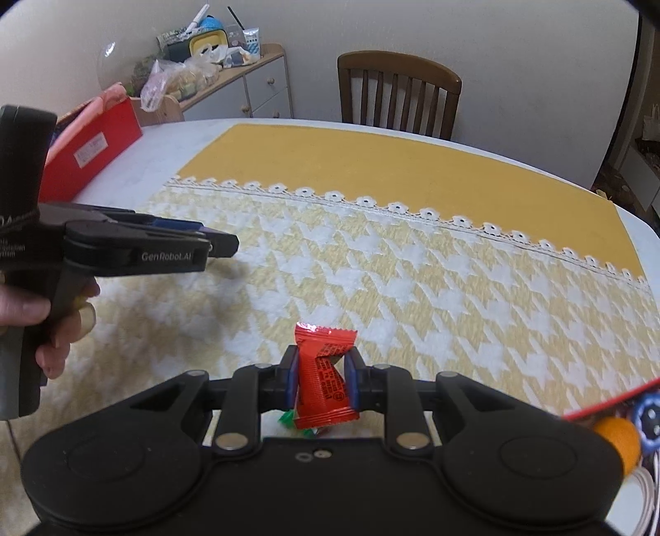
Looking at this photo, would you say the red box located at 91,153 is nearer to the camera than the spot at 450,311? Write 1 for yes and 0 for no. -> 0
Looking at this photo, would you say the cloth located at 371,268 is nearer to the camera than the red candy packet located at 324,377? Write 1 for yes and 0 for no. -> 0
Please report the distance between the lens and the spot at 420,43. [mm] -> Around 747 mm
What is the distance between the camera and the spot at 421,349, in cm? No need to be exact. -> Around 22 cm
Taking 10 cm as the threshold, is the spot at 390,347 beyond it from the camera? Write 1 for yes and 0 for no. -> 1
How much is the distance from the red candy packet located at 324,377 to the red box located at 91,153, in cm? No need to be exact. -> Around 62 cm
